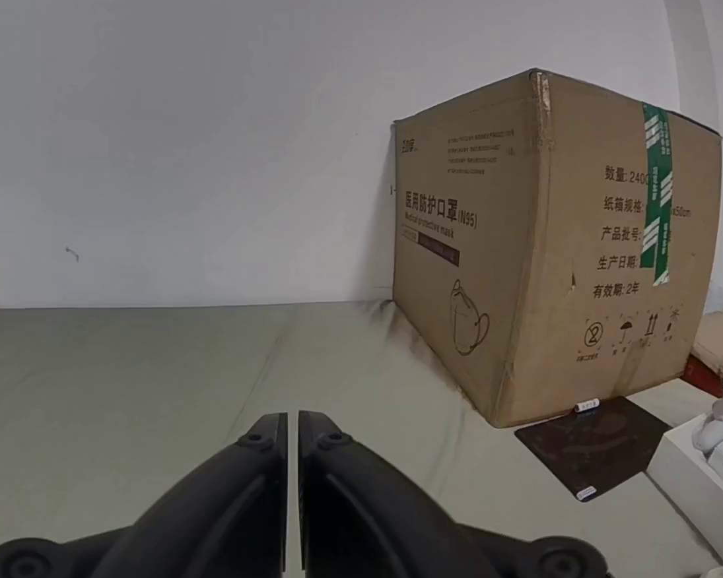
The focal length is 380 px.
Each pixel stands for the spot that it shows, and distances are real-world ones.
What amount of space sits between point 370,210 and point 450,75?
455 millimetres

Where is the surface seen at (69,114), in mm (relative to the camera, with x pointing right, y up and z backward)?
(-770, 473, -718)

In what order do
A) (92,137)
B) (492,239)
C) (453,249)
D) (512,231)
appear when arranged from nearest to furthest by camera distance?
(512,231)
(492,239)
(453,249)
(92,137)

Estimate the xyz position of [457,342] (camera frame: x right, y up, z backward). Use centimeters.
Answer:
(17.5, -9.7, -66.5)

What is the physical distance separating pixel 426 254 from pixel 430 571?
77.7 cm

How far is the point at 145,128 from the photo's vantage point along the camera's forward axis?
792 mm

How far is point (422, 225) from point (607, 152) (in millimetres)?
448

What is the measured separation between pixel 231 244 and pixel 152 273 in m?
0.241

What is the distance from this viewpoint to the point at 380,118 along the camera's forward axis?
93.2 cm

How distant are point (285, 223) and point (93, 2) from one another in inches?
33.95

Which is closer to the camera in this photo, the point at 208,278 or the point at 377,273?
the point at 208,278

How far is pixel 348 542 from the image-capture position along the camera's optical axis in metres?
0.072

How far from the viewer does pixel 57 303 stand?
0.859 m

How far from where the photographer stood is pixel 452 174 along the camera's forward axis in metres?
0.653

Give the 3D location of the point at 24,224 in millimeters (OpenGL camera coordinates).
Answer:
(-965, 176, -767)

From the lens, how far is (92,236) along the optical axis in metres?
0.836

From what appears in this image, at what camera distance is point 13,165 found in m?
0.706

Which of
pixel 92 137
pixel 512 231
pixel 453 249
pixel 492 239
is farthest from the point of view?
pixel 92 137

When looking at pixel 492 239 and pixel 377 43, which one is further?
pixel 377 43

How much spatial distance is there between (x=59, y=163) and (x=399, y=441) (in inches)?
41.82

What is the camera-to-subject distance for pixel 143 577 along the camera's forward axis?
0.133 ft

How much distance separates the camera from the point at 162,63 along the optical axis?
2.462ft
